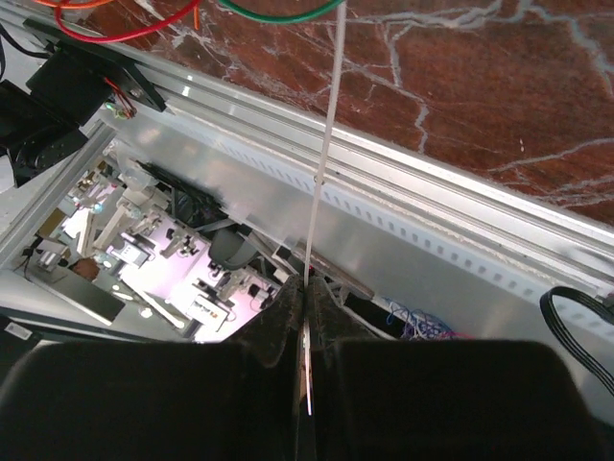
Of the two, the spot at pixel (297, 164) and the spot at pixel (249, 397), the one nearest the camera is the spot at pixel (249, 397).
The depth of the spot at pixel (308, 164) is three hundred one millimetres.
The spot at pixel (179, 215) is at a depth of three thousand nine hundred fifty-two millimetres.
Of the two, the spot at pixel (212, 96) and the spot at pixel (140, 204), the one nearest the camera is the spot at pixel (212, 96).
